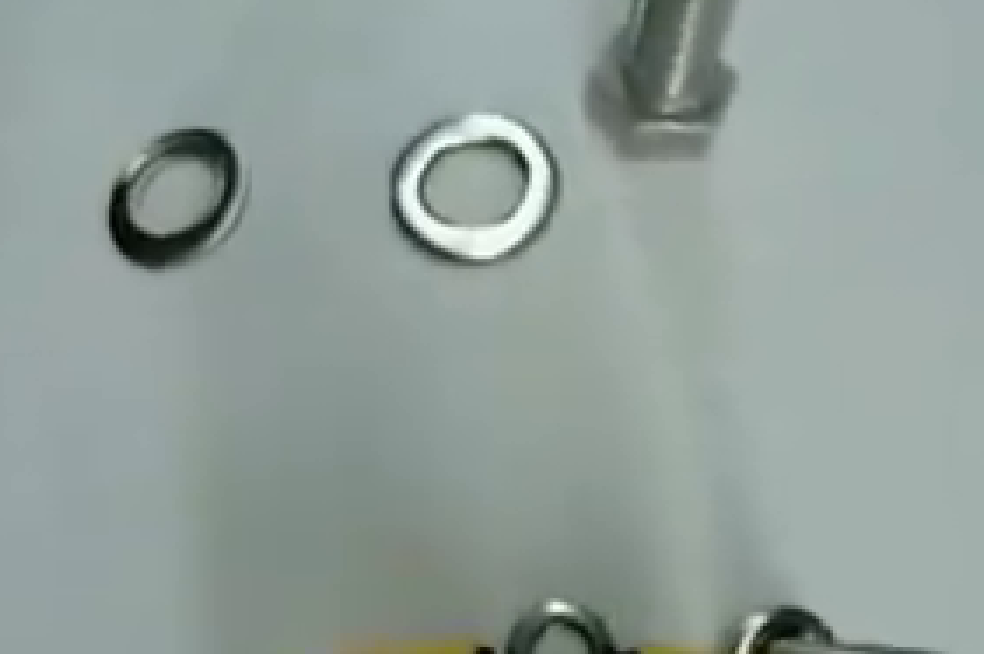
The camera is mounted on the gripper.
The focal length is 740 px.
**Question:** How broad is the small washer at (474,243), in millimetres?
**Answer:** approximately 34 millimetres

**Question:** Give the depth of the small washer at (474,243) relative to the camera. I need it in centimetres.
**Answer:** approximately 15 centimetres

